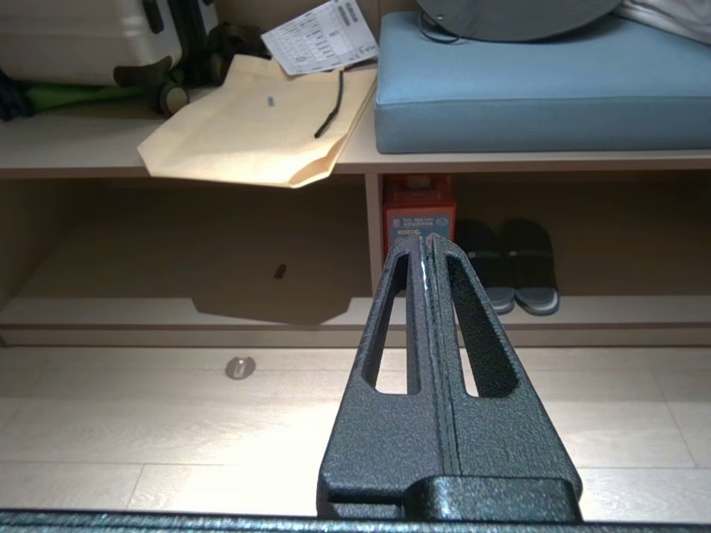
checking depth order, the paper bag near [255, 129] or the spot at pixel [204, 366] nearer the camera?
paper bag near [255, 129]
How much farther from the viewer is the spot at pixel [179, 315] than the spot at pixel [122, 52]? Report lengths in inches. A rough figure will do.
9
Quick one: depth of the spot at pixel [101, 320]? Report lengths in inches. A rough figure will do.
39
